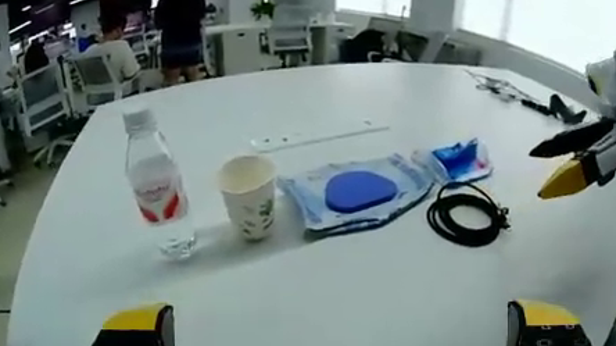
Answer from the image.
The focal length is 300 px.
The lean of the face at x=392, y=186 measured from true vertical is 83°.
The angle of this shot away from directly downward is 57°.
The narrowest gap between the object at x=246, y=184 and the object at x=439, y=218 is 7.7 in.
